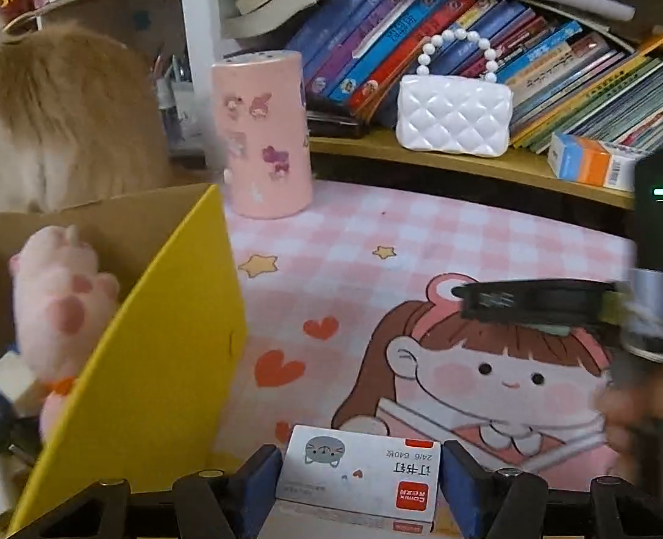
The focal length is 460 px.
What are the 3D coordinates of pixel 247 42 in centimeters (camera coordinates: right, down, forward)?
(-11.1, -29.9, 53.7)

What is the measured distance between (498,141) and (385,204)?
0.481ft

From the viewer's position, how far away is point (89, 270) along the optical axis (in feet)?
0.857

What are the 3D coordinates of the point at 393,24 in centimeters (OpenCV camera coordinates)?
(6.8, -29.7, 48.8)

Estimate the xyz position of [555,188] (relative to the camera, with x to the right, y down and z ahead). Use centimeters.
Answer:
(24.1, -9.6, 45.2)

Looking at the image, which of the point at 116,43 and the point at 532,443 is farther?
the point at 116,43

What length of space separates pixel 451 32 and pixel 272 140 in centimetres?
23.0

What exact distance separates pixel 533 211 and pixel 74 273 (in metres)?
0.463

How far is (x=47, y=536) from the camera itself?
2.50 inches

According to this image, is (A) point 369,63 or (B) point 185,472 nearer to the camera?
(B) point 185,472

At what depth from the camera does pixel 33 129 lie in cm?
39.4

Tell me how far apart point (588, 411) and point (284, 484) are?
21.9 centimetres

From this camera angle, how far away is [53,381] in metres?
0.230

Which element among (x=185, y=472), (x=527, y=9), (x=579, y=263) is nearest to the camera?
(x=185, y=472)

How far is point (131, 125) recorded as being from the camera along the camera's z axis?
462 mm

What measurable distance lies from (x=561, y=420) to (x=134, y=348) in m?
0.243

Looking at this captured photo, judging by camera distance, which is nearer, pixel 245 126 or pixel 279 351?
pixel 279 351

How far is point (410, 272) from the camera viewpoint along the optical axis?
14.89 inches

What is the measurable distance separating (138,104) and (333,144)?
23.8 cm

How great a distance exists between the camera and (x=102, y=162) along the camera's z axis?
437 millimetres

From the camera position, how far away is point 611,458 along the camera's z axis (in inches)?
8.59

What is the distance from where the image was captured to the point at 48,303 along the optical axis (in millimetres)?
222

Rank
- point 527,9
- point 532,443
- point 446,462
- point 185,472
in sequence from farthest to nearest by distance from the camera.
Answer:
point 527,9 → point 532,443 → point 185,472 → point 446,462
